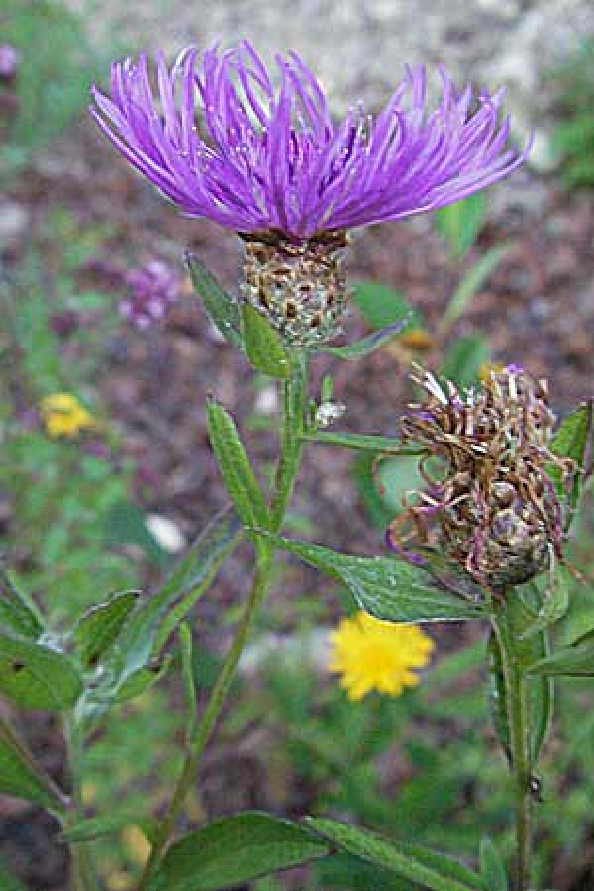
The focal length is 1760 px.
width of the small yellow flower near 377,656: 17 mm
